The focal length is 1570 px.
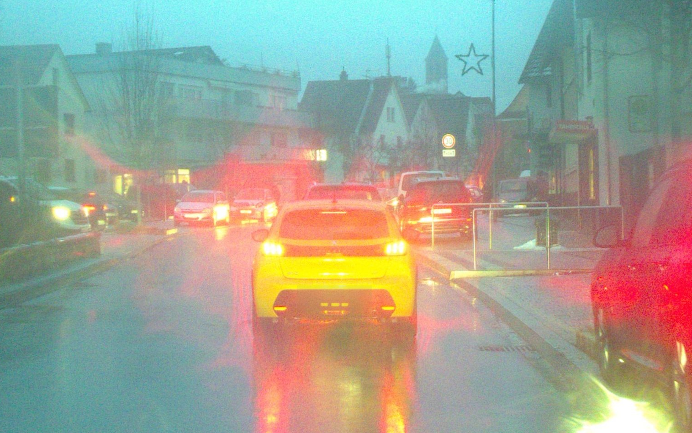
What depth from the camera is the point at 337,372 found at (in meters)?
15.4

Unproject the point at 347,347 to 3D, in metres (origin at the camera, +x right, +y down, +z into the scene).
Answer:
(0.01, 1.27, 15.33)

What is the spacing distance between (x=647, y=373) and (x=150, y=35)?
1750 inches

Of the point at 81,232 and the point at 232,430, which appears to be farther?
the point at 81,232

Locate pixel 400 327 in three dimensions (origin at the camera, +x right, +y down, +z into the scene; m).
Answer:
(0.54, 1.08, 15.42)

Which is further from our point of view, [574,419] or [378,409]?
[378,409]

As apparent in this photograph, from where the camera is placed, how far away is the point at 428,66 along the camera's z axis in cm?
6873

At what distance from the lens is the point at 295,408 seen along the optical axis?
15410 mm

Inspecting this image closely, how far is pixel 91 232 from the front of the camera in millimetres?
36537

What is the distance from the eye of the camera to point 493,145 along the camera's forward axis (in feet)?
225

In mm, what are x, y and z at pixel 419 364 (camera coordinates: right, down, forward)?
(728, 1455, 15484)

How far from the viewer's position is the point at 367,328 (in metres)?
15.4

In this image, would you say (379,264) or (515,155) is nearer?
(379,264)

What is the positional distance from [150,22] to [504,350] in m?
41.0

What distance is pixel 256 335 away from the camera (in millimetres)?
15427

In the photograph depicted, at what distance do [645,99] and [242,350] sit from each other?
19862 millimetres

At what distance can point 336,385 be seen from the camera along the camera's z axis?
15.4 meters

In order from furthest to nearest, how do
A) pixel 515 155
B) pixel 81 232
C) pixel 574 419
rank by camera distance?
pixel 515 155 > pixel 81 232 > pixel 574 419

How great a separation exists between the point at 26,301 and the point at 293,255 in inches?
292

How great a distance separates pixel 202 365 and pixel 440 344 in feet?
8.62

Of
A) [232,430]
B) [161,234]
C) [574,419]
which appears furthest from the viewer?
[161,234]

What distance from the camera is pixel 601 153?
44.7 metres

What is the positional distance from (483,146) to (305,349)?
5386cm
